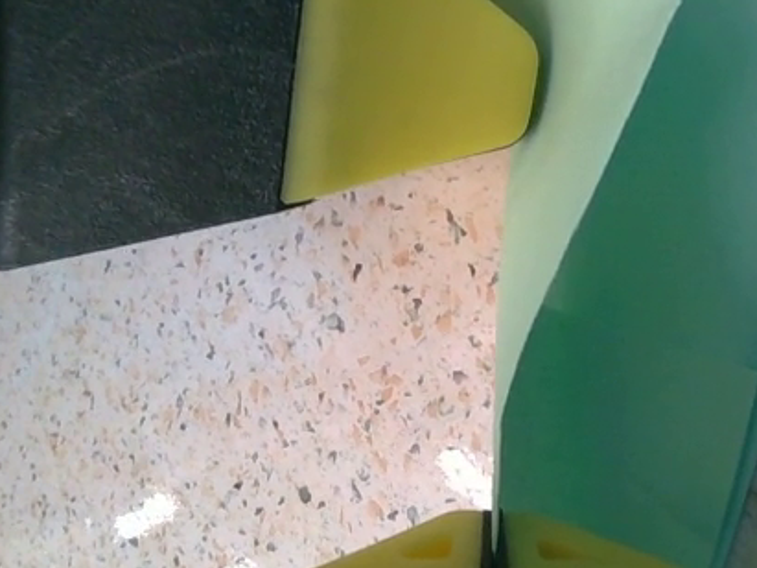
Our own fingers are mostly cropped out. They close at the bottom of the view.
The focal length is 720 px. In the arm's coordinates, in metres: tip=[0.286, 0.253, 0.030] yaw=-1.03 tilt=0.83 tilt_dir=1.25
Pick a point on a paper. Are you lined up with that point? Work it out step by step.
Paper: at (641, 369)
Spot straight below the gripper: (576, 520)
Offset right in the picture ≈ 0.011 m
Offset up in the picture ≈ 0.022 m
Picture right, in the arm's axes = (cos(yaw), sin(yaw)) = (cos(-1.03), sin(-1.03)) = (0.515, -0.857)
Picture up, in the arm's axes = (-sin(yaw), cos(yaw)) = (0.857, 0.515)
Move = offset right × picture right + offset up × picture up = 0.011 × (0.515, -0.857) + 0.022 × (0.857, 0.515) = (0.025, 0.002) m
Target = tip + move = (0.286, 0.253) + (0.025, 0.002) = (0.311, 0.255) m
Length of the move = √(0.025² + 0.002²) = 0.025 m
Lined up (within 0.02 m)? 0.025 ≥ 0.02, so no
